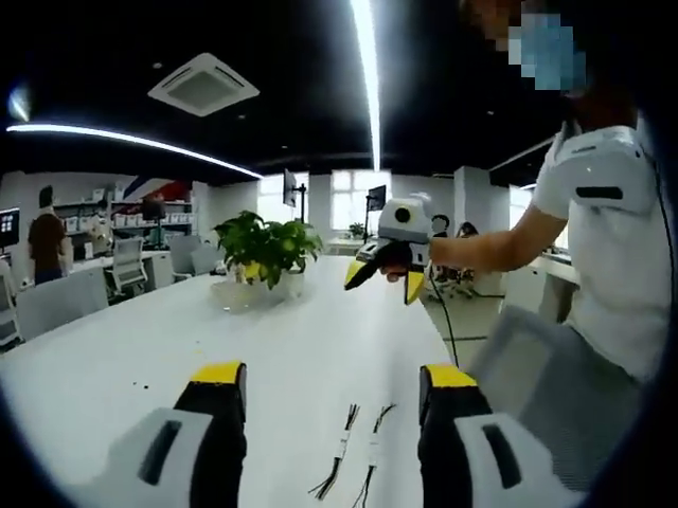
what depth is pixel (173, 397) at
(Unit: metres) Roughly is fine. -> 0.26 m
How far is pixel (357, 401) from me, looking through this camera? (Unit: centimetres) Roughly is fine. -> 32 cm
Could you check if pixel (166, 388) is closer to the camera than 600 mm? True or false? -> True
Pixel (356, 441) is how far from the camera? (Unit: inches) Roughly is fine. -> 9 in
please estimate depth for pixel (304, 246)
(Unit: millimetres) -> 788 mm
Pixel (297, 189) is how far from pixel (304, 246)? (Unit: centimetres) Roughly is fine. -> 174 cm
